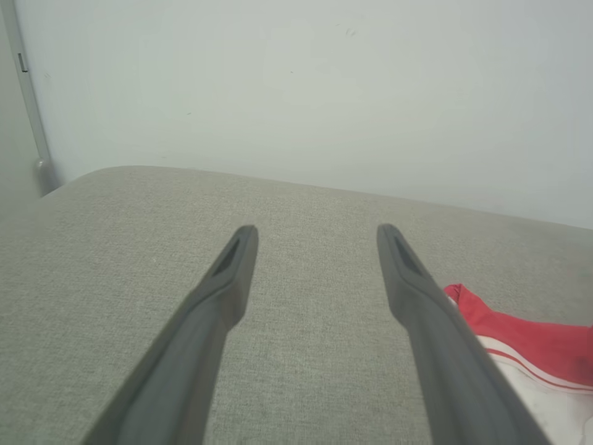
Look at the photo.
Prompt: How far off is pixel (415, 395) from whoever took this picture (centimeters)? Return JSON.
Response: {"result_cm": 21.8}

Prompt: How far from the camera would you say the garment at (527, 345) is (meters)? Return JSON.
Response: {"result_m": 0.250}

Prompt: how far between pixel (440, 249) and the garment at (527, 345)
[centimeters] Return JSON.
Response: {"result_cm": 14.9}

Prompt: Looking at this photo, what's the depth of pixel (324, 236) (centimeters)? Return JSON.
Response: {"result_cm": 37.7}

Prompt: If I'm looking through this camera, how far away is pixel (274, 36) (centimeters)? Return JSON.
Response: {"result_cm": 58.9}

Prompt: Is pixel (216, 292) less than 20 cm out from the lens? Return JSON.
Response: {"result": true}

